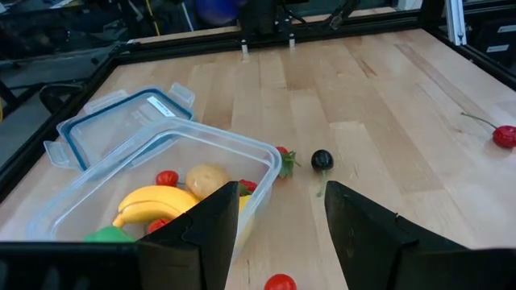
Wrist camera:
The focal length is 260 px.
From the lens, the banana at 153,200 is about 26 cm away.
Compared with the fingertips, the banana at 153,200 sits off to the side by 12 cm to the left.
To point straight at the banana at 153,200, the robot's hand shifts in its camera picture down.
